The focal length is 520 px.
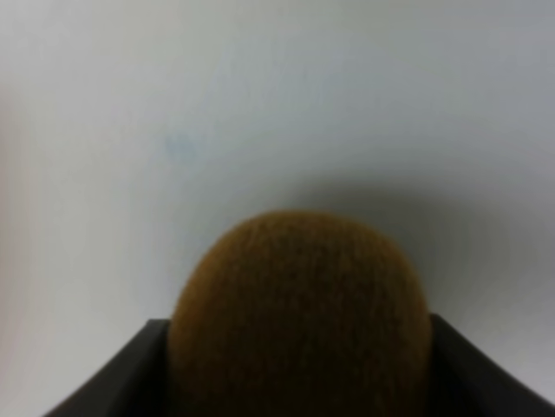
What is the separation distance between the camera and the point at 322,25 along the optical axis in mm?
119

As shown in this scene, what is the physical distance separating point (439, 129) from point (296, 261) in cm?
5.2

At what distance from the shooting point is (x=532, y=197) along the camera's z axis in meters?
0.125

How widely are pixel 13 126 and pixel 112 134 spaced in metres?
0.026

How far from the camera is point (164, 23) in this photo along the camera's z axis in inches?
4.85

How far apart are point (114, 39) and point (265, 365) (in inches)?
3.34

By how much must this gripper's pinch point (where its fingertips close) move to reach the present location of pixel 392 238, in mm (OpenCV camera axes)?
(25, -24, 13)

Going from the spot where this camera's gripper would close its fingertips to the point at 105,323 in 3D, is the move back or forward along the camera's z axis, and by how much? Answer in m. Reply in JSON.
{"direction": "forward", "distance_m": 0.032}

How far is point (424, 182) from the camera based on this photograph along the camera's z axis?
0.127 meters

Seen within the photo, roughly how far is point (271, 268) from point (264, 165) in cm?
4.2

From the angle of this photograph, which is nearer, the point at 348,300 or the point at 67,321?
the point at 348,300

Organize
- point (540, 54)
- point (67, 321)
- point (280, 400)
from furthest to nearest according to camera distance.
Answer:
point (67, 321) > point (540, 54) > point (280, 400)

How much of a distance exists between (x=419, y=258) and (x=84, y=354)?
0.100 m

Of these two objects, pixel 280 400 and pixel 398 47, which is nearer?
pixel 280 400

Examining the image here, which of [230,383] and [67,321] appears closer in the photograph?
[230,383]

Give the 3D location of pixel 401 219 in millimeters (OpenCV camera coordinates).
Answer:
(31, 2, 131)

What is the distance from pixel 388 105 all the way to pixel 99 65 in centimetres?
7.0

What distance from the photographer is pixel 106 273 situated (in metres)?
0.146

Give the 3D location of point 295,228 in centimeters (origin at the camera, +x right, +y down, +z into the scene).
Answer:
(0.4, 0.3, 10.1)

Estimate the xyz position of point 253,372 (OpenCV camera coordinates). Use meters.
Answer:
(-0.004, 0.027, 0.089)

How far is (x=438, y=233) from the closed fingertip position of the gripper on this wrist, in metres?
0.045

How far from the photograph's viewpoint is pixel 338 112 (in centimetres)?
12.5

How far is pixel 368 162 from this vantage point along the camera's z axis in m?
0.128

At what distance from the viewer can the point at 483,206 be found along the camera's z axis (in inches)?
5.02

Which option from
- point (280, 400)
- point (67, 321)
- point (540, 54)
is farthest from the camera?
point (67, 321)

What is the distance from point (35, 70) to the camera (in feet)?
0.428

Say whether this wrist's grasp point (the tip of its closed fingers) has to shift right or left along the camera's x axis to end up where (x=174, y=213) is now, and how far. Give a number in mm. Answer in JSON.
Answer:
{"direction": "left", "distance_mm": 32}
